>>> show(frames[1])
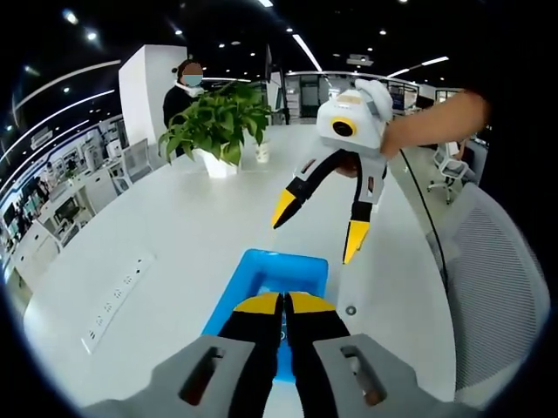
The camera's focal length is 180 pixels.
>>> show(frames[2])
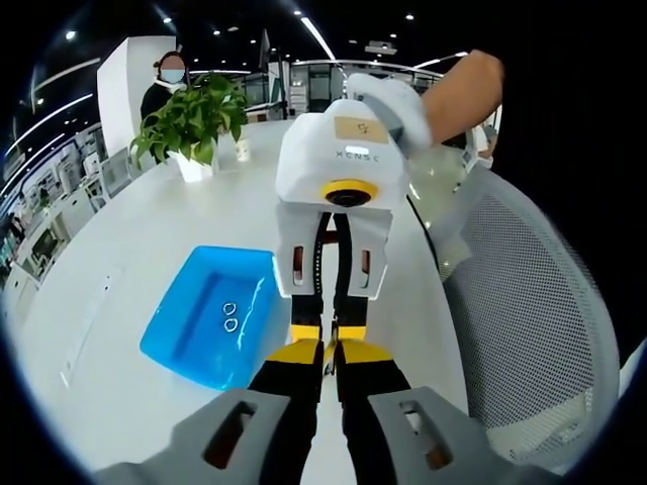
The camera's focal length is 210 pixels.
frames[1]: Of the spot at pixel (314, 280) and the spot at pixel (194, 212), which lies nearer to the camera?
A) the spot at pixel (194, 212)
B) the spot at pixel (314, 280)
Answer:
B
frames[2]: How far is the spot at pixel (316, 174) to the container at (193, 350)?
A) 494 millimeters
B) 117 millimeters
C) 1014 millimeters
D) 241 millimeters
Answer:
D
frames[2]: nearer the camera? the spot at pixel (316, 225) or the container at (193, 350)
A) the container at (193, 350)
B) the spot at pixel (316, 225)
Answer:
B
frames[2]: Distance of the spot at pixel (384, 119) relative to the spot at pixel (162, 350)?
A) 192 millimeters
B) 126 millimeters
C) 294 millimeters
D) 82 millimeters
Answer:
C
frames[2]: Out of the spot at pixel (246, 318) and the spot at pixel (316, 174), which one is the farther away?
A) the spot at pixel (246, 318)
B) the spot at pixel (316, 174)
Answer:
A
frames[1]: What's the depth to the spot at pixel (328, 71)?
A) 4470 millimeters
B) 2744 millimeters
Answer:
A
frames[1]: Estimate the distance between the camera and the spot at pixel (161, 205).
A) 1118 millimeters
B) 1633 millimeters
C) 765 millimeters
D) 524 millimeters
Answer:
D
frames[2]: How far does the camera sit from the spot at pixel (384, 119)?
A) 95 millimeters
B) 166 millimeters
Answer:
A
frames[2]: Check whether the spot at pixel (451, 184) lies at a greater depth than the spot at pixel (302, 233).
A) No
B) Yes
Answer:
B
